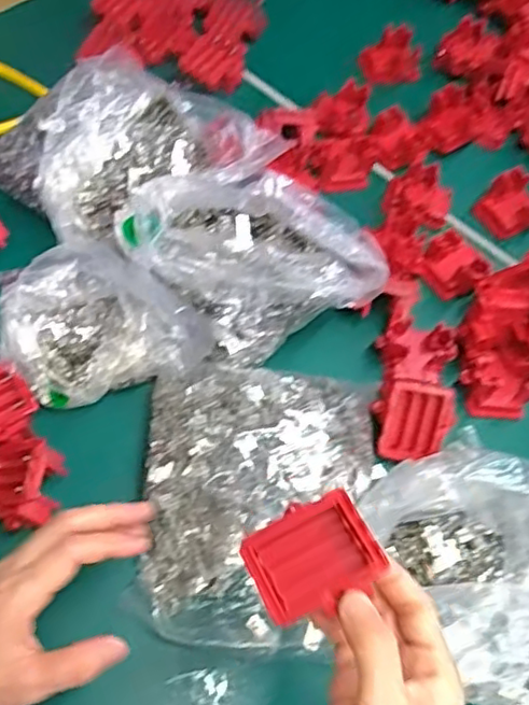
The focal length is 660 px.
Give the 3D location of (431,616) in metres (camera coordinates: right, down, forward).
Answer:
(0.085, 0.136, 0.342)

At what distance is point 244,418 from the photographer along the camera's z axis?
49.2cm

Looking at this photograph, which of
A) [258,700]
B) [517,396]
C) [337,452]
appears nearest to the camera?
[258,700]

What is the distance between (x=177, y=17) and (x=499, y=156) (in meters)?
0.392

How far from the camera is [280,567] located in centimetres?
34.7

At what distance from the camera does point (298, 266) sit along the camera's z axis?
0.507m

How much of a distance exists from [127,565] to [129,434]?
103 millimetres

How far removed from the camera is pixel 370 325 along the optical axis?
0.614m

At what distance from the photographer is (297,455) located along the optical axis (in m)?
0.493

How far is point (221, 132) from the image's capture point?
1.949ft

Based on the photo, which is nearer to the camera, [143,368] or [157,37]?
[143,368]

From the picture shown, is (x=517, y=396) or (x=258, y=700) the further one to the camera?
(x=517, y=396)

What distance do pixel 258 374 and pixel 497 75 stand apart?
484mm

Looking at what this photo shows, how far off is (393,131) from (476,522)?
0.417 metres

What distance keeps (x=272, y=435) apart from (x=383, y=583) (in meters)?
0.163

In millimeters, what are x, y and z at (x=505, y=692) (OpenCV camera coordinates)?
(158, 227, 444)

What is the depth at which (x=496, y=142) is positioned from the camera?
0.778 meters

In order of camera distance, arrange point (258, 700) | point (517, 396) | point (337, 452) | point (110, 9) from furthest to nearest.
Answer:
point (110, 9), point (517, 396), point (337, 452), point (258, 700)

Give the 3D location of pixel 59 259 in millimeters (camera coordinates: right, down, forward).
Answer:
(-166, -74, 520)

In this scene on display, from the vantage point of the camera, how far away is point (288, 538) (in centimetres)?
35.1

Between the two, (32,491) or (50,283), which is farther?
(50,283)

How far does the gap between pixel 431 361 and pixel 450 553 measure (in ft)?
0.554

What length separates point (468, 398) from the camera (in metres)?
0.591
